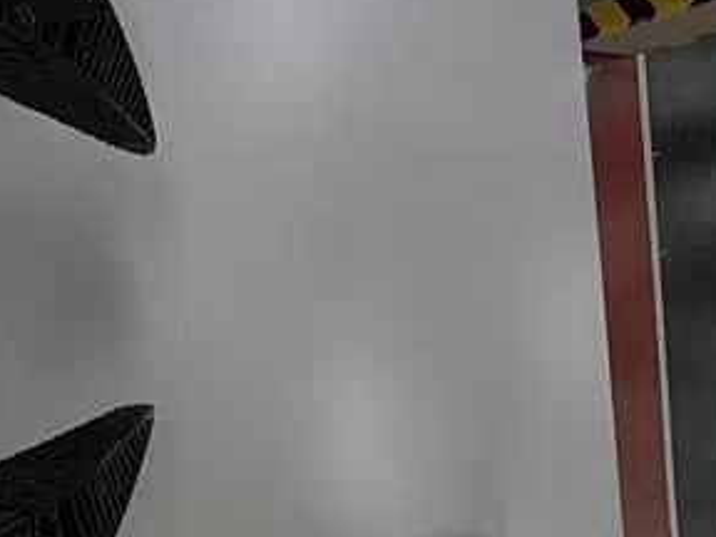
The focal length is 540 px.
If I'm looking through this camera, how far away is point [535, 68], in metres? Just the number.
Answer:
0.42
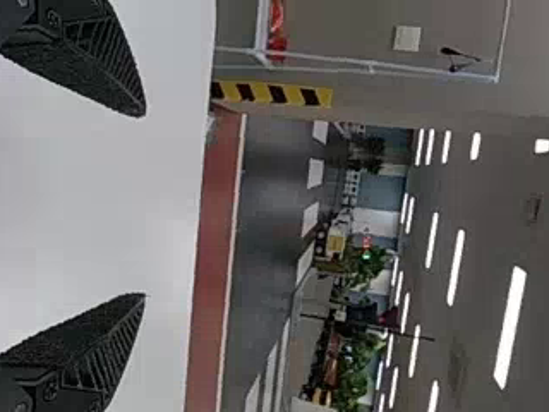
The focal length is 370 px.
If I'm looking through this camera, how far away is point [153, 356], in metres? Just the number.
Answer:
0.53
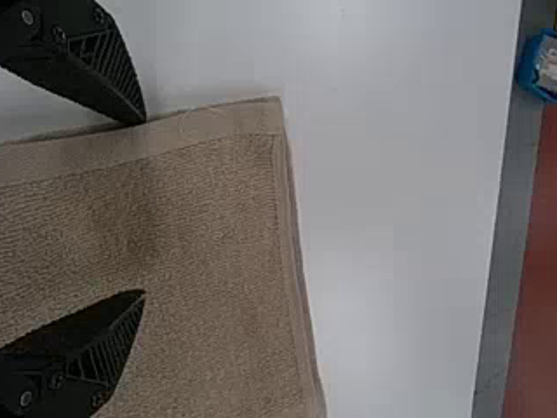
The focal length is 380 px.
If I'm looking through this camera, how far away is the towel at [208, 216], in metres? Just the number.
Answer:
0.21
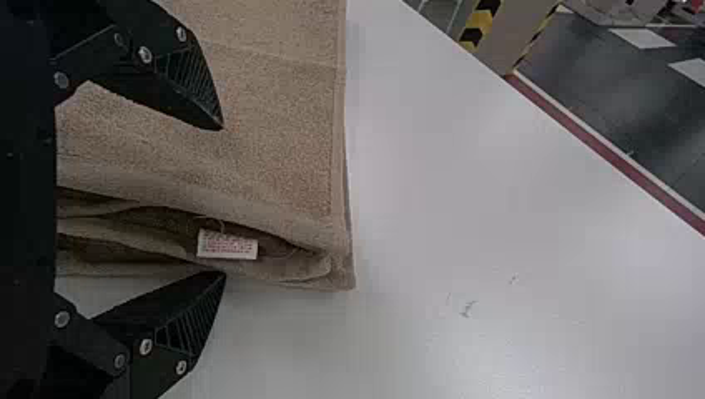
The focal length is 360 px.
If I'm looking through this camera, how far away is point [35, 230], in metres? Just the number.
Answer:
0.10
